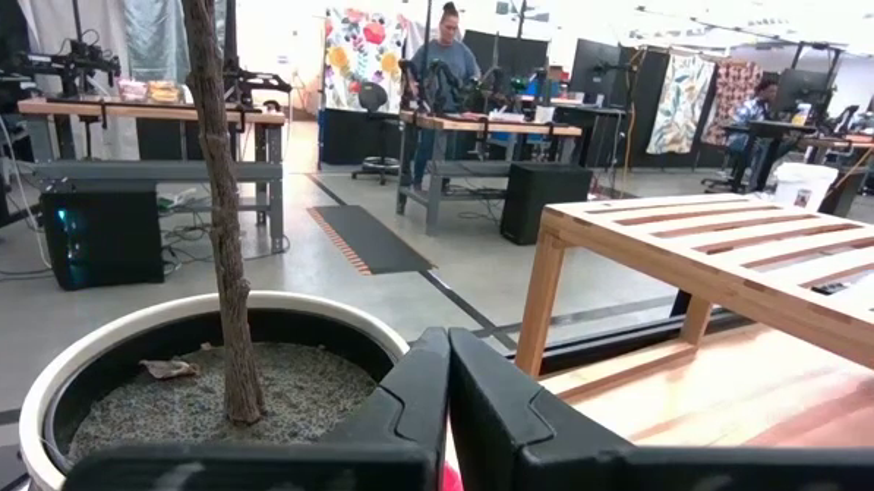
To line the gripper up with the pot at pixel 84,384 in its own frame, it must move 3.4 inches down.
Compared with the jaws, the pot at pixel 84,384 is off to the left.
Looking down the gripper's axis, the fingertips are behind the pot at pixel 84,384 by 4.5 inches.
